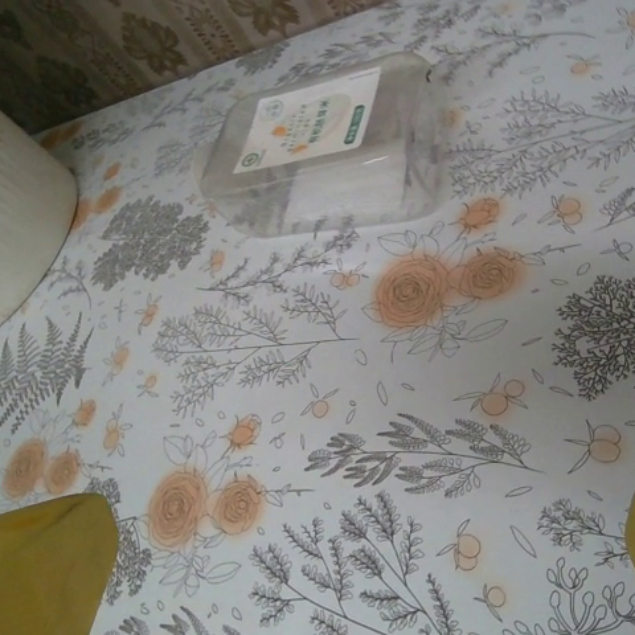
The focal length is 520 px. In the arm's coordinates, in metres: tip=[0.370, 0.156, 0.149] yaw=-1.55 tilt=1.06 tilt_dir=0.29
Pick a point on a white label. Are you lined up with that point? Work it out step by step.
White label: pixel (318, 119)
Spot straight below the gripper: (521, 574)
Error right in the picture ≈ -0.061 m
Error up in the picture ≈ 0.232 m
Picture right, in the arm's axes = (cos(yaw), sin(yaw)) = (cos(-1.55), sin(-1.55)) = (0.021, -1.000)
Picture up, in the arm's axes = (-sin(yaw), cos(yaw)) = (1.000, 0.021)
Move = error right · picture right + error up · picture up = -0.061 · (0.021, -1.000) + 0.232 · (1.000, 0.021) = (0.231, 0.066) m
New position = tip + move = (0.370, 0.156) + (0.231, 0.066) = (0.601, 0.222) m
Distance to move = √(0.231² + 0.066²) = 0.240 m
Lined up (within 0.02 m)? 0.240 ≥ 0.02, so no
